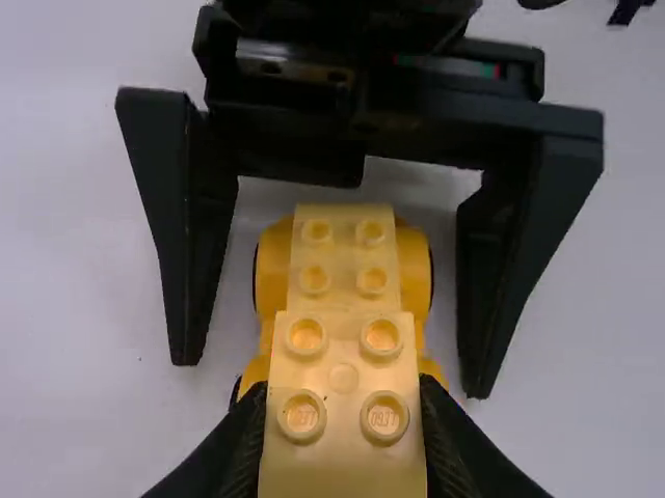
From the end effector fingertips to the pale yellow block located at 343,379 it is 1.2cm.
